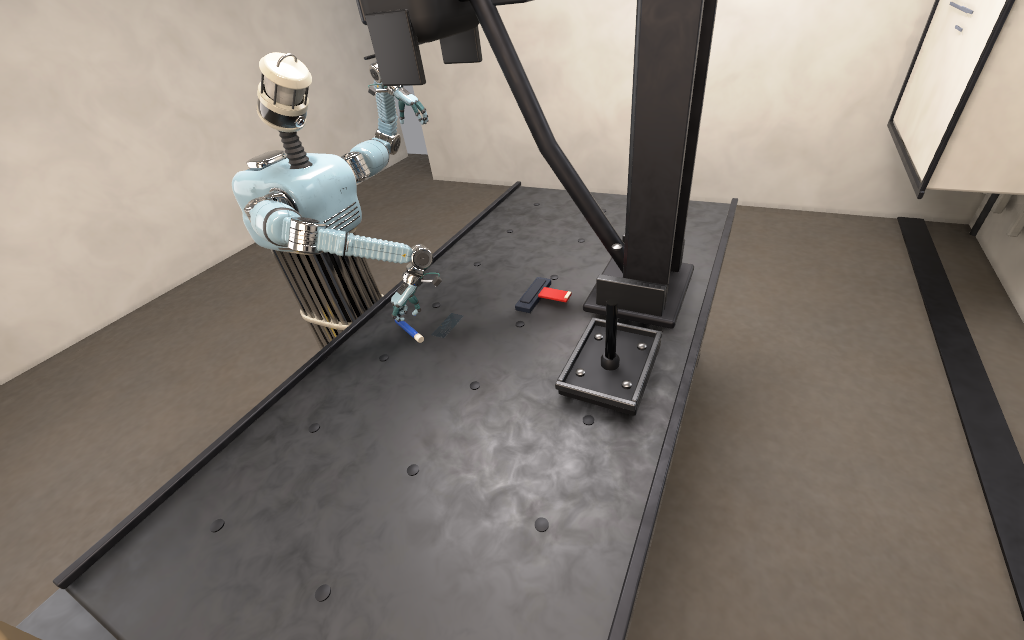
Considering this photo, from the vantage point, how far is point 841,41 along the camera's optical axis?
2830mm

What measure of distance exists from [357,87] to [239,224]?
2.02 m

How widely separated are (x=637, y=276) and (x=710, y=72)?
2778 millimetres

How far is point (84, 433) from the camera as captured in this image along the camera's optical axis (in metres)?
2.42

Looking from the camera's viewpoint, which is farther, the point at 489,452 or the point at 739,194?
the point at 739,194

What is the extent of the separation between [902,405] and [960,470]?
1.084ft

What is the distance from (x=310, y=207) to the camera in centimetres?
149.0

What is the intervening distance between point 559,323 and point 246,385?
83.14 inches

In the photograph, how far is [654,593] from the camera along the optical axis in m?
1.52

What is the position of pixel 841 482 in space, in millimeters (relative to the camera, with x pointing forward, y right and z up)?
(1750, 1294, -638)

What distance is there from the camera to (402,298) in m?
1.36

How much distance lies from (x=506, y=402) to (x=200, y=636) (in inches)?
28.94

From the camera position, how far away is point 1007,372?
6.806 ft

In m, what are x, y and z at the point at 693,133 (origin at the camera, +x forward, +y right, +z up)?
(1.208, 0.492, 0.505)

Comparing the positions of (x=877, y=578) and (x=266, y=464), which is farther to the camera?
(x=877, y=578)

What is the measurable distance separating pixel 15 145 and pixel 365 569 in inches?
143.14

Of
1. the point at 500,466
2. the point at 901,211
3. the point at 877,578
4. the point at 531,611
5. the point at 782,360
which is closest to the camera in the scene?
the point at 531,611

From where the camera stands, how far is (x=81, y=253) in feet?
10.09

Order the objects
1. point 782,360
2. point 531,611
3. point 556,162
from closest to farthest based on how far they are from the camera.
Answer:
point 531,611, point 556,162, point 782,360

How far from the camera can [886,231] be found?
3130 mm

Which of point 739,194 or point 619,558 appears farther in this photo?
point 739,194

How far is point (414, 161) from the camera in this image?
5564 mm

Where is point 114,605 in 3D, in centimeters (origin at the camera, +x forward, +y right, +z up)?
(85.2, -76.0, -54.6)
